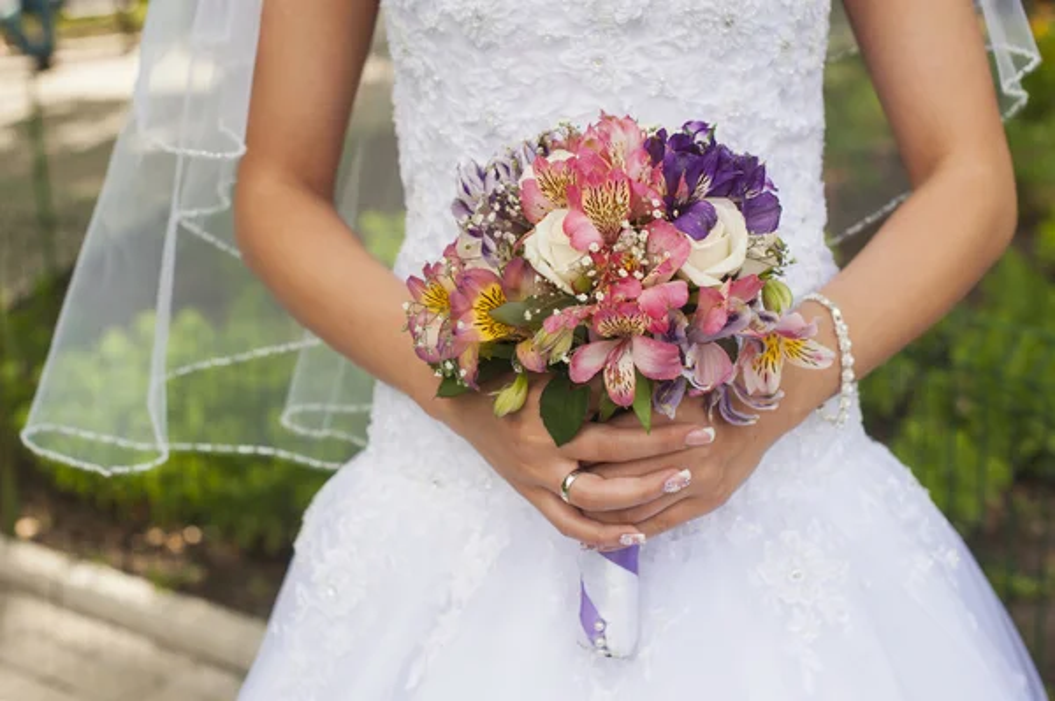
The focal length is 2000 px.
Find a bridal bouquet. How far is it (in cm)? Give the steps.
Position in the image: (612, 289)
Edges: (591, 642), (660, 130)
Size in pixels = √((660 − 591)² + (642 − 130)²) = 517 px
Physical size ≈ 27.1 cm
Distance = focal length × physical size ÷ size in pixels = 2000 × 27.1 ÷ 517 = 104.8 cm
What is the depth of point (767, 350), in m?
1.07
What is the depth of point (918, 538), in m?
1.31
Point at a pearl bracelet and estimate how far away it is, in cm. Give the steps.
Position in the image: (843, 361)
Edges: (827, 297), (844, 424)
Size in pixels = √((844 − 827)² + (424 − 297)²) = 128 px
Physical size ≈ 7.8 cm
Distance = focal length × physical size ÷ size in pixels = 2000 × 7.8 ÷ 128 = 121.9 cm
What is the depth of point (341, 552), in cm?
132.4
